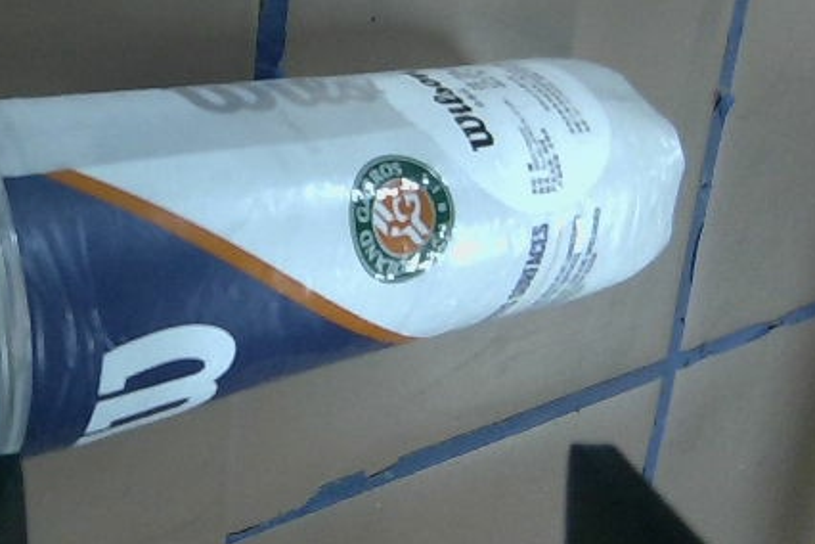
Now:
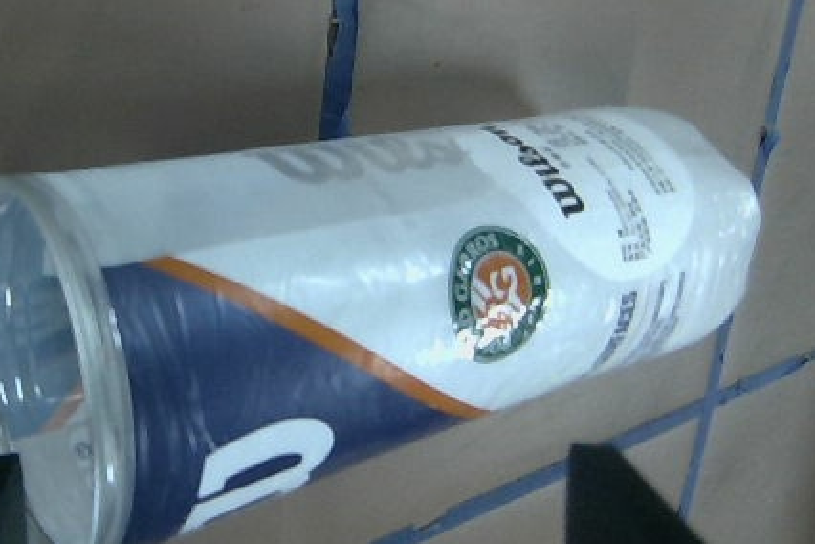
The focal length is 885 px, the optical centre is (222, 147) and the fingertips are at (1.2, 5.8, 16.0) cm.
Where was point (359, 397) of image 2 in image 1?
[259, 308]
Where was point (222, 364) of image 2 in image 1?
[119, 270]
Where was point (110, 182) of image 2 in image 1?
[22, 107]
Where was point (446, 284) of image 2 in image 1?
[348, 206]
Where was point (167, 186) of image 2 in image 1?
[78, 111]
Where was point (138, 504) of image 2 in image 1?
[38, 398]
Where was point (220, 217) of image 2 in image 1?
[126, 138]
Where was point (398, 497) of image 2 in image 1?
[348, 441]
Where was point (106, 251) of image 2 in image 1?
[8, 164]
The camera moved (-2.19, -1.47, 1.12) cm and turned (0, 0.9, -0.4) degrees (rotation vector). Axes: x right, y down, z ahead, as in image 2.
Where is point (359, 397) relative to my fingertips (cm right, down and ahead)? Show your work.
In image 1: (259, 308)
Lens distortion: small
Corrected for the turn = (259, 308) rotated by (0, -0.9, 0.4) degrees = (244, 308)
Shift in x = 244 - 359 = -115 px
Pixels from centre = 244 - 222 = 22 px
Depth = (focal length * move right - pixels from centre * move ahead) / shift = (885 * (-2.19) - 22 * 1.12) / (-115) = (-1938.15 - 24.64) / (-115) = -1962.79 / (-115) = 17.1 cm
Right of the camera = (x - centre x) * depth / focal length = (359 - 222) * 17.1 / 885 = 2.6 cm
Down from the camera = (y - centre y) * depth / focal length = (397 - 147) * 17.1 / 885 = 4.8 cm
From the fingertips = (right, down, depth) - fingertips = (2.6, 4.8, 17.1) - (1.2, 5.8, 16.0) = (1.4, -1.0, 1.1) cm
Is that point where the fingertips would close? maybe
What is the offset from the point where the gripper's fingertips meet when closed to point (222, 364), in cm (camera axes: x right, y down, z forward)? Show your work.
In image 1: (119, 270)
Lens distortion: small
Corrected for the turn = (119, 270) rotated by (0, -0.9, 0.4) degrees = (104, 269)
Shift in x = 104 - 222 = -118 px
Pixels from centre = 104 - 222 = -118 px
Depth = (focal length * move right - pixels from centre * move ahead) / shift = (885 * (-2.19) - (-118) * 1.12) / (-118) = (-1938.15 - (-132.16)) / (-118) = -1805.99 / (-118) = 15.3 cm
Right of the camera = (x - centre x) * depth / focal length = (222 - 222) * 15.3 / 885 = 0.0 cm
Down from the camera = (y - centre y) * depth / focal length = (364 - 147) * 15.3 / 885 = 3.8 cm
From the fingertips = (right, down, depth) - fingertips = (0.0, 3.8, 15.3) - (1.2, 5.8, 16.0) = (-1.2, -2.0, -0.7) cm
Is that point where the fingertips would close? no
